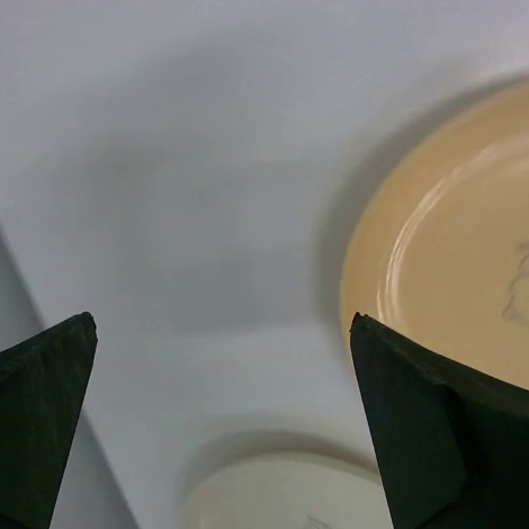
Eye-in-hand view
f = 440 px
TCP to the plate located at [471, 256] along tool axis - 6.0 centimetres
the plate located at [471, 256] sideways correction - right by 11.9 centimetres
